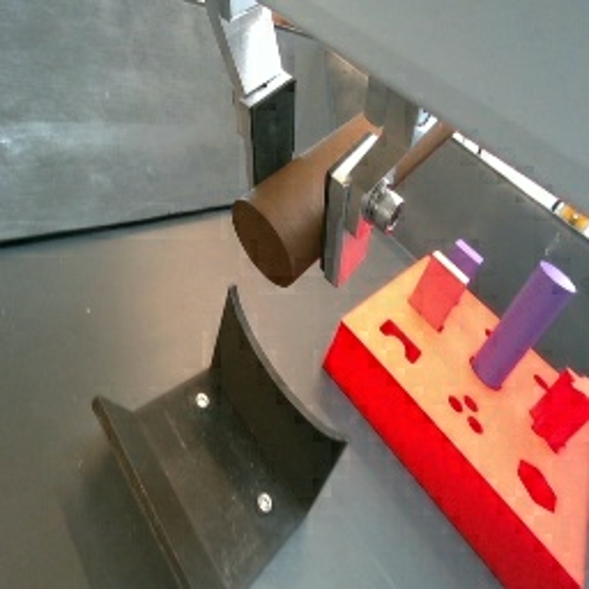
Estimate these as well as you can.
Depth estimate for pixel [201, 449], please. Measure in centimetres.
26.0 cm.
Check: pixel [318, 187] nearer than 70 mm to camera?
No.
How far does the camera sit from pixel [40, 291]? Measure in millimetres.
301 mm.
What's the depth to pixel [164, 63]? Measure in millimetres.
430 mm.
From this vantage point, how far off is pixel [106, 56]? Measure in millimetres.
383 mm.
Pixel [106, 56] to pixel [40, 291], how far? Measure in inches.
8.2 in.
